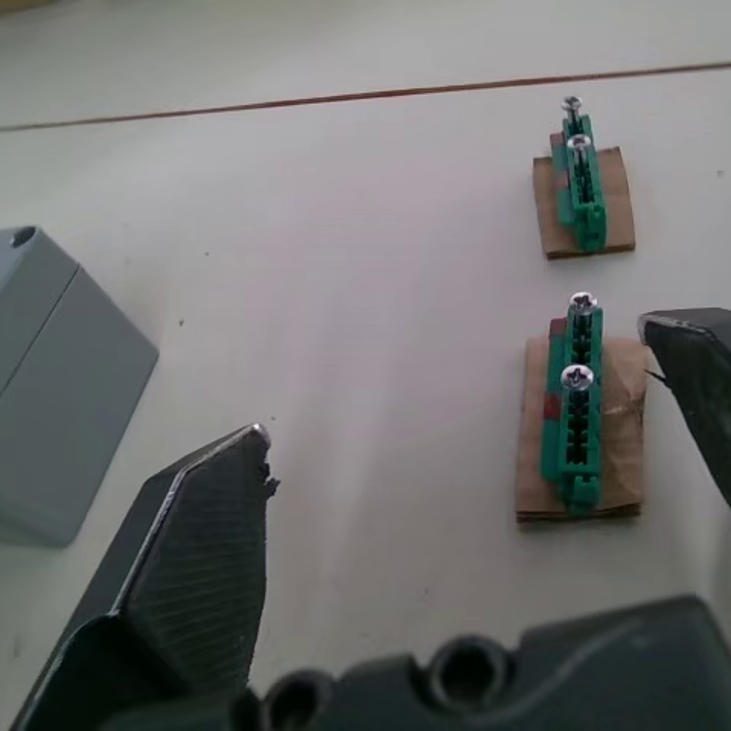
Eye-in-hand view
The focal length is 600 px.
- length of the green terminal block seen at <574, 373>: 4.8 cm.
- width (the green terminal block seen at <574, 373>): 1.1 cm.
